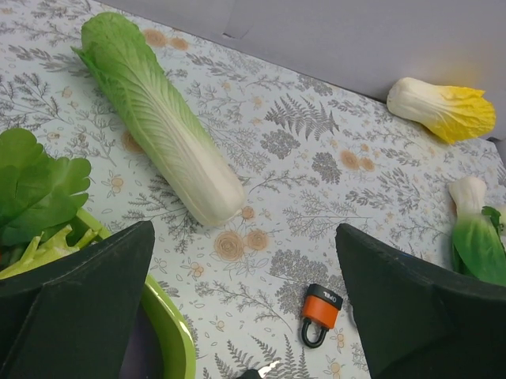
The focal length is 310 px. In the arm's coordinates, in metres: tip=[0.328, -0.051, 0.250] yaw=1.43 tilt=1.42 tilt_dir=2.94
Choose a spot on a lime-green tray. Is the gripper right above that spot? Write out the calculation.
Lime-green tray: pixel (168, 321)
Where the gripper would land: (159, 307)
Offset right in the picture ≈ -0.002 m
Offset up in the picture ≈ -0.023 m
Picture right, in the arm's axes = (cos(yaw), sin(yaw)) = (cos(1.43), sin(1.43)) = (0.140, 0.990)
Picture up, in the arm's axes = (-sin(yaw), cos(yaw)) = (-0.990, 0.140)
Move = offset right * picture right + offset up * picture up = -0.002 * (0.140, 0.990) + (-0.023) * (-0.990, 0.140) = (0.022, -0.005) m
Target = tip + move = (0.328, -0.051) + (0.022, -0.005) = (0.350, -0.056) m
Length of the move = sqrt(0.022^2 + (-0.005)^2) = 0.023 m
Lined up (within 0.02 m)? 0.023 >= 0.02, so no
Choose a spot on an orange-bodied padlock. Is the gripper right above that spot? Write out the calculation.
Orange-bodied padlock: pixel (322, 304)
Where the gripper would land: (159, 307)
Offset right in the picture ≈ 0.193 m
Offset up in the picture ≈ 0.014 m
Picture right, in the arm's axes = (cos(yaw), sin(yaw)) = (cos(1.43), sin(1.43)) = (0.140, 0.990)
Picture up, in the arm's axes = (-sin(yaw), cos(yaw)) = (-0.990, 0.140)
Move = offset right * picture right + offset up * picture up = 0.193 * (0.140, 0.990) + 0.014 * (-0.990, 0.140) = (0.013, 0.193) m
Target = tip + move = (0.328, -0.051) + (0.013, 0.193) = (0.341, 0.142) m
Length of the move = sqrt(0.013^2 + 0.193^2) = 0.193 m
Lined up (within 0.02 m)? 0.193 >= 0.02, so no
